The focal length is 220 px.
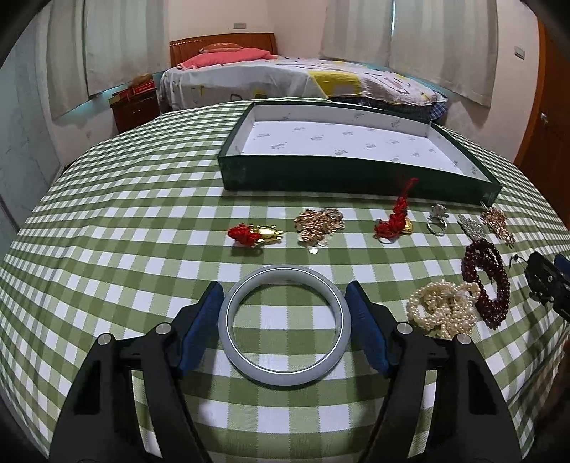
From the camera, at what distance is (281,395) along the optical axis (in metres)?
0.08

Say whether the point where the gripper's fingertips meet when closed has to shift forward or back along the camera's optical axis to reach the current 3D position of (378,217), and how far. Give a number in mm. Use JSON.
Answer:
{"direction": "forward", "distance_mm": 41}

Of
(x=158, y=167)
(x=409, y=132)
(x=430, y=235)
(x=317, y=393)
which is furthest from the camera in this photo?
(x=409, y=132)

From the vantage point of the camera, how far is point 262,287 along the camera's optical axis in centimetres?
12.7

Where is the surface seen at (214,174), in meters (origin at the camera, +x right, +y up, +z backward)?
(-0.072, 0.057, -0.214)

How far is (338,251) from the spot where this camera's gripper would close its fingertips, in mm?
45

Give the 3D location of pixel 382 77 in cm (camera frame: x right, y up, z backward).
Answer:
(51.5, 80.9, -87.3)

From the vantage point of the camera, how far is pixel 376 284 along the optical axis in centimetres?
12.7

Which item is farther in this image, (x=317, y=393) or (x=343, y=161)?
(x=343, y=161)

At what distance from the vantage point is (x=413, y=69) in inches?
44.94

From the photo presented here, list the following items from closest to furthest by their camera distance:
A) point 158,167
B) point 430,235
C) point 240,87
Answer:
1. point 430,235
2. point 158,167
3. point 240,87

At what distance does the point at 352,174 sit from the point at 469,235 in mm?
132

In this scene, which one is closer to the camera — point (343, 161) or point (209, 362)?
point (209, 362)

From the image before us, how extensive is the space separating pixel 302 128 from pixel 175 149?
189 millimetres

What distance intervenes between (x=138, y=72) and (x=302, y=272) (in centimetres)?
246.8

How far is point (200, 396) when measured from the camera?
7.9cm

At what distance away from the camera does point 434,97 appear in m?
1.02

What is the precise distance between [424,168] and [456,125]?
173.0cm

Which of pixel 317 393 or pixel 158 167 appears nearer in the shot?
pixel 317 393

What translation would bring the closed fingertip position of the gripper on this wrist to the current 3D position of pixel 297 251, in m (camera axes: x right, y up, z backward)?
(0.008, 0.020, -0.015)

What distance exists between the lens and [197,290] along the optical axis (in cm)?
12.4

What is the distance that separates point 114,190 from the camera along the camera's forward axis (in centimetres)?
20.2

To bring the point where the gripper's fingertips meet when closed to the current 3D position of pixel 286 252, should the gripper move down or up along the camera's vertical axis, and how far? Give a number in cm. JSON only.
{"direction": "up", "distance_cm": 2.0}

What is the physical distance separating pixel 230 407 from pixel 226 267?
8.6 cm

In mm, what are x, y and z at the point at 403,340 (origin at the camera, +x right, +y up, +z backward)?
(43, -40, -64)

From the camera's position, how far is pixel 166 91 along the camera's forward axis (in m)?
1.52

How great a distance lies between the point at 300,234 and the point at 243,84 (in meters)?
0.80
